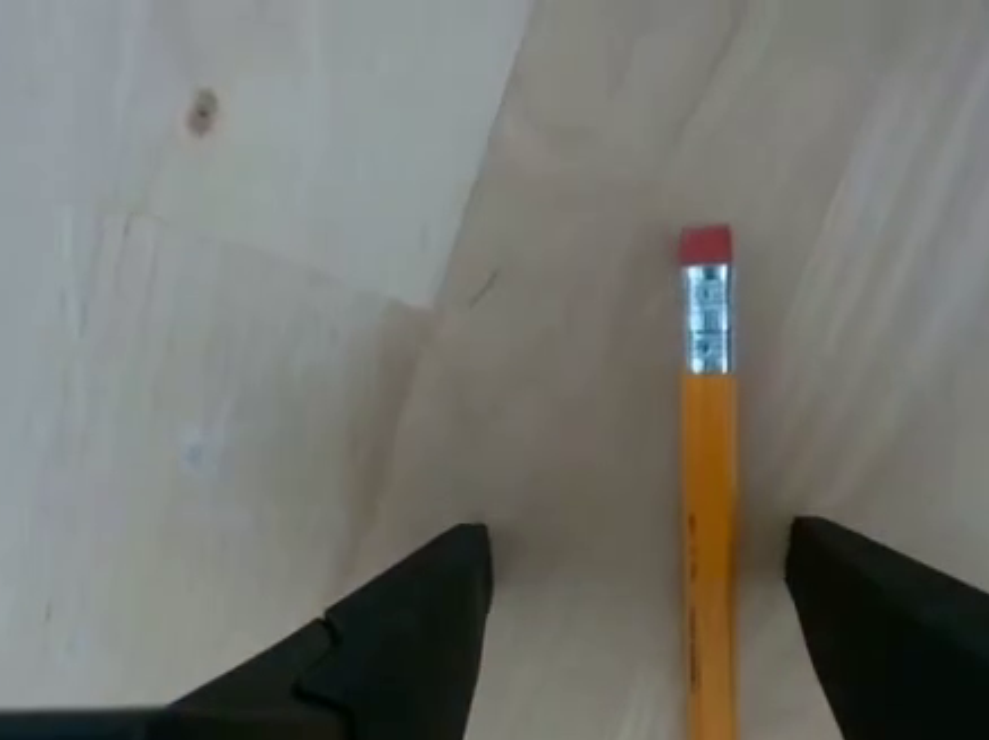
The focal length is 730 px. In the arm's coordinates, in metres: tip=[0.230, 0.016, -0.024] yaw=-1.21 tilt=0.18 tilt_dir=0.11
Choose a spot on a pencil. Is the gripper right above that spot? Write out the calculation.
Pencil: pixel (707, 380)
Where the gripper would land: (633, 540)
Gap right in the picture: about 0.008 m
Gap up in the picture: about 0.026 m
Picture right, in the arm's axes = (cos(yaw), sin(yaw)) = (cos(-1.21), sin(-1.21)) = (0.353, -0.936)
Picture up, in the arm's axes = (-sin(yaw), cos(yaw)) = (0.936, 0.353)
Move = gap right * picture right + gap up * picture up = 0.008 * (0.353, -0.936) + 0.026 * (0.936, 0.353) = (0.027, 0.002) m
Target = tip + move = (0.230, 0.016) + (0.027, 0.002) = (0.257, 0.018) m
Distance to move = sqrt(0.027^2 + 0.002^2) = 0.027 m
Lined up (within 0.02 m)? 0.027 >= 0.02, so no
